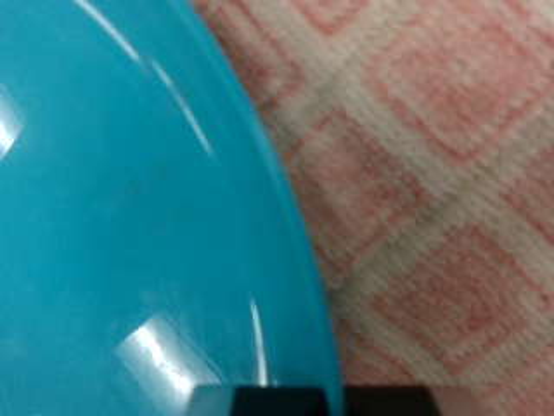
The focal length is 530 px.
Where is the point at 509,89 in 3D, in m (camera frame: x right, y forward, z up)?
(0.026, 0.062, 0.014)

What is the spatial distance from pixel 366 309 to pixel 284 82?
0.033 meters

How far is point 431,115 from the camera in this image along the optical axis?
0.213ft

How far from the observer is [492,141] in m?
0.064

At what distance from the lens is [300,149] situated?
0.072 m

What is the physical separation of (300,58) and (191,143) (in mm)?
19

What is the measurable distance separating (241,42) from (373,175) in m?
0.025

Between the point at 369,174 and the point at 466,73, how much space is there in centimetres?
1.7

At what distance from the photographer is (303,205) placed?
7.3 centimetres

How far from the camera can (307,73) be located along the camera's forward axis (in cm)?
6.9

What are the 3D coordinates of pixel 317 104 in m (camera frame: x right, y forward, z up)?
(0.004, 0.070, 0.013)

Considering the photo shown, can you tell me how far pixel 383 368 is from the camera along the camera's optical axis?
7.7 centimetres

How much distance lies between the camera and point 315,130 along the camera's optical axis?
70 millimetres

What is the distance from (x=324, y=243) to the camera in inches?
2.91

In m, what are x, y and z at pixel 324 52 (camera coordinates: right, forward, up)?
(0.005, 0.068, 0.020)

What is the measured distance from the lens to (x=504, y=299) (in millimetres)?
70
